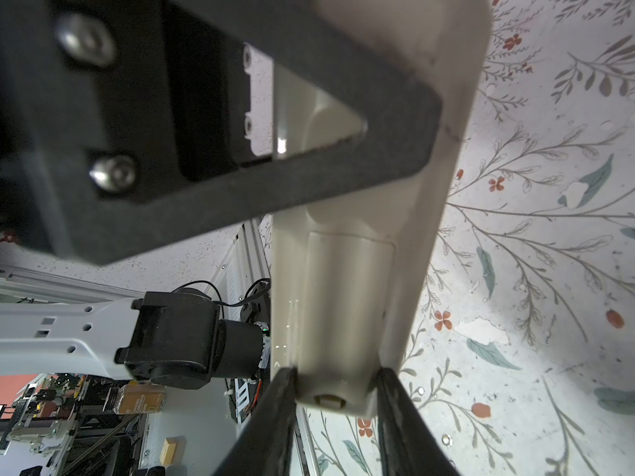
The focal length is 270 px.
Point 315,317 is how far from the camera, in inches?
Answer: I'd estimate 3.2 inches.
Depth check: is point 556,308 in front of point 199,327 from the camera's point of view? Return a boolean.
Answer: True
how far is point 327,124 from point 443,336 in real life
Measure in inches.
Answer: ~7.1 inches
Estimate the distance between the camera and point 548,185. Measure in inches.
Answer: 6.4 inches, roughly.
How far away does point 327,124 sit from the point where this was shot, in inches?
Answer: Maybe 2.4 inches.
